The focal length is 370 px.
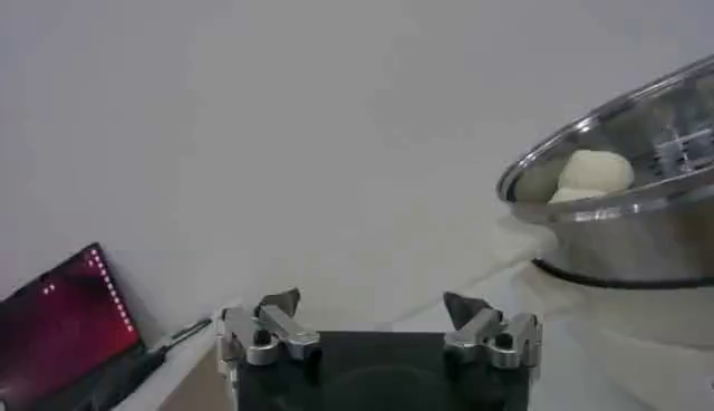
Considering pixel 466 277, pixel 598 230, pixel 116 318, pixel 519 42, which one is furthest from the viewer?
pixel 116 318

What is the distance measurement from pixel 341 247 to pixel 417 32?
419 mm

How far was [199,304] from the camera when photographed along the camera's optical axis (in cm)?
81.0

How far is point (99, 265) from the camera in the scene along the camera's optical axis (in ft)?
2.671

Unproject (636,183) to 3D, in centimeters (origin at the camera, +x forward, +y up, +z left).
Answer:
(37.4, 2.3, -28.9)

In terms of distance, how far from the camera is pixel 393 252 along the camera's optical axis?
72.5 centimetres

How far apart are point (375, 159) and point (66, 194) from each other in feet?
2.280

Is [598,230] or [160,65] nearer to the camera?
[598,230]

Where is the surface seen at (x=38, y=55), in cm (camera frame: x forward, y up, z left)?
(76.5, 31.5, 66.1)

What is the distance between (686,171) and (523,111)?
1.019 ft

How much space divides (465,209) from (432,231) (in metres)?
0.075

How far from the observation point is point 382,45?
654 millimetres

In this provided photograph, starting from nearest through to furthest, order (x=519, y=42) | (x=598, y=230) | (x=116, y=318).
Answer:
(x=598, y=230)
(x=519, y=42)
(x=116, y=318)

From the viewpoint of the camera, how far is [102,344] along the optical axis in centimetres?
80.7

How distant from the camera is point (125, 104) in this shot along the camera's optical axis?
2.479 feet

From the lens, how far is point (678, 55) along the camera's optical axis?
577 millimetres

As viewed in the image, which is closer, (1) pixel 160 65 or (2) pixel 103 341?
(1) pixel 160 65

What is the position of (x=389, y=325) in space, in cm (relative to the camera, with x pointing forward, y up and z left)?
(74.5, -24.1, -7.2)

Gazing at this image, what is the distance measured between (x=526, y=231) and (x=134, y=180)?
0.780 m

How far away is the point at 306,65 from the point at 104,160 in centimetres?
48.8

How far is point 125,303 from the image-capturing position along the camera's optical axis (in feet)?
2.663

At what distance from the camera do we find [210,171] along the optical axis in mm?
752

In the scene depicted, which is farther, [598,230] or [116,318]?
[116,318]
